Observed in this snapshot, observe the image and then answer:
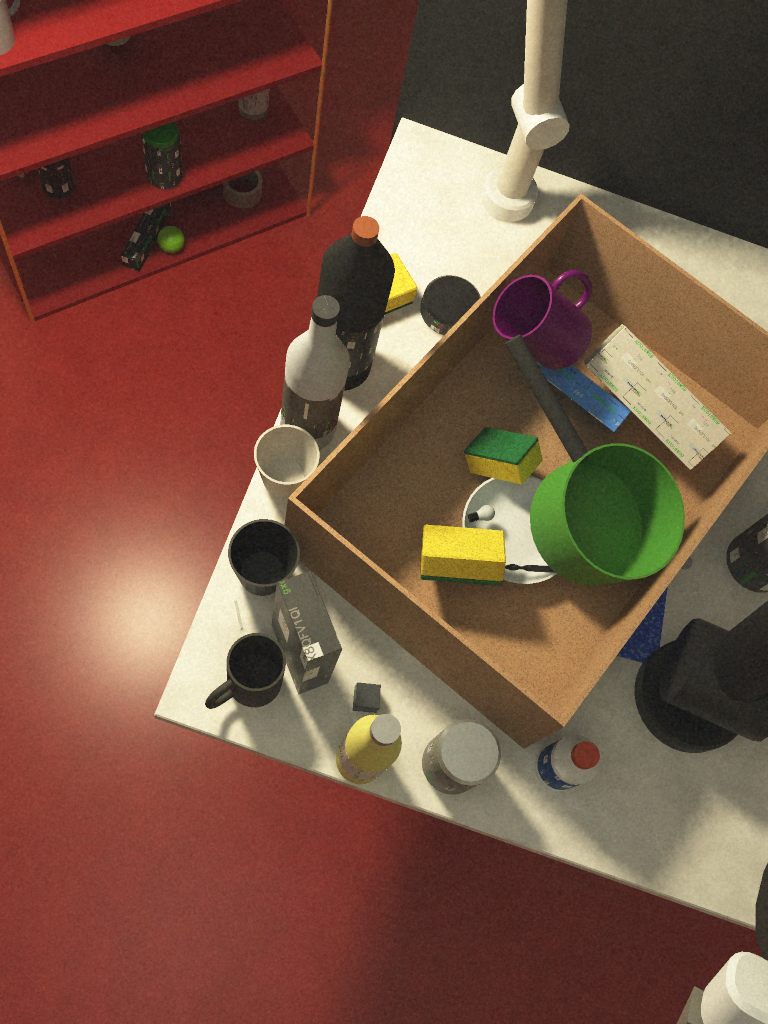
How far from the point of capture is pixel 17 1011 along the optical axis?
1848 mm

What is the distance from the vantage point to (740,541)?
137.2 centimetres

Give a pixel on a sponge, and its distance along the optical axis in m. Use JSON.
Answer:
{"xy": [463, 555], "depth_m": 1.254}

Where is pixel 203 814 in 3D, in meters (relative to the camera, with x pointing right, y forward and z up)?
(-0.354, 2.011, -0.592)

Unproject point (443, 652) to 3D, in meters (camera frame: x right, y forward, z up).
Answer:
(0.070, 1.212, -0.166)

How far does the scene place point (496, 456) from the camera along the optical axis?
133.7cm

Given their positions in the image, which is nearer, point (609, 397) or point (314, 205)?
point (609, 397)

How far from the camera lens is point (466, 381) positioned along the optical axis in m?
1.454

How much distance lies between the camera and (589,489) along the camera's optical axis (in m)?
1.354

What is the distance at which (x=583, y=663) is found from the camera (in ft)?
4.307

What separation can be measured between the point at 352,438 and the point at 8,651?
3.867ft

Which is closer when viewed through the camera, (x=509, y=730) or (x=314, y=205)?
(x=509, y=730)

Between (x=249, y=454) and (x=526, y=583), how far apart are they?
1111 mm

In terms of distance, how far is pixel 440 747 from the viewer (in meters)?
1.158

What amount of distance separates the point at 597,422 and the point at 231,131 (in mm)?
1277

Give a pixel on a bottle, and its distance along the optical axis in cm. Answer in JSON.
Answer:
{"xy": [369, 748], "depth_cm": 108.0}

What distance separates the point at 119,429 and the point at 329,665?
1277mm

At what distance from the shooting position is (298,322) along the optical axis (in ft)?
7.981

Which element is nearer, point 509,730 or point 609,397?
point 509,730
